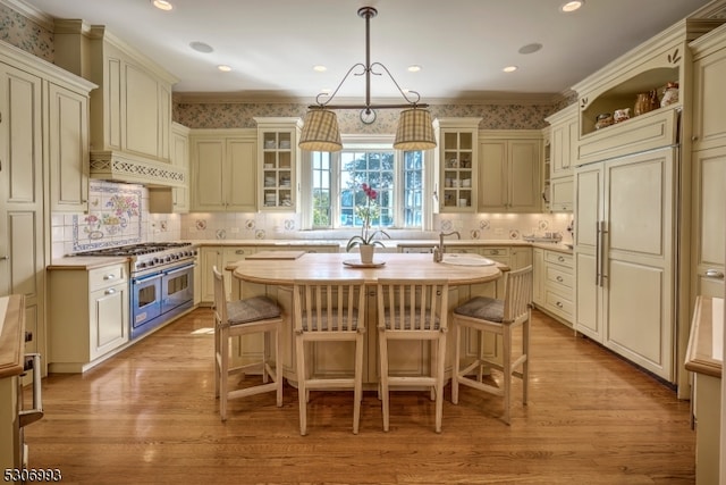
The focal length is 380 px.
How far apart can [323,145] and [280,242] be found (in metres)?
2.65

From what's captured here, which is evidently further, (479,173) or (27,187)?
(479,173)

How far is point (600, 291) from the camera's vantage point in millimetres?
3404

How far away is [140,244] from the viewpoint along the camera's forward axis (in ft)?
14.6

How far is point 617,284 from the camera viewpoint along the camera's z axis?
3.18m

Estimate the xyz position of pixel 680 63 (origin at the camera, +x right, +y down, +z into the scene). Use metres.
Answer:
(2.13, -1.20, 2.57)

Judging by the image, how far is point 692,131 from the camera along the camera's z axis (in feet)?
8.36

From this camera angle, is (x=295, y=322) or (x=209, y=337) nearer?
(x=295, y=322)

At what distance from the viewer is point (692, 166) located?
8.42 feet

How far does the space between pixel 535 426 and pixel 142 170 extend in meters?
4.03

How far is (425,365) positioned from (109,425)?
1977 millimetres

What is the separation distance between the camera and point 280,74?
4.56 meters

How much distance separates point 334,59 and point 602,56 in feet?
9.27

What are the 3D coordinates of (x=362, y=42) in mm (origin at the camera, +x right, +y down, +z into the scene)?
(-5, -1931, 3703)

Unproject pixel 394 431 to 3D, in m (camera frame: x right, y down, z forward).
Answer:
(0.18, 1.09, 2.21)

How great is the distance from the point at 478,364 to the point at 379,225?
125 inches

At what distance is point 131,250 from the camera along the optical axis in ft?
12.6

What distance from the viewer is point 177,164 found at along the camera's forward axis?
4941 mm

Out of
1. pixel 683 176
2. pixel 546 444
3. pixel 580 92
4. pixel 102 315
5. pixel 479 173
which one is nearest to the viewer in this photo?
pixel 546 444

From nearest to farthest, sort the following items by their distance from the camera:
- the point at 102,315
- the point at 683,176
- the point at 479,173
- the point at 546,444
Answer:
the point at 546,444, the point at 683,176, the point at 102,315, the point at 479,173

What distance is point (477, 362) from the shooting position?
2.73 meters

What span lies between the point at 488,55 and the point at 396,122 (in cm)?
173

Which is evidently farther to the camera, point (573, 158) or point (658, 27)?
point (573, 158)
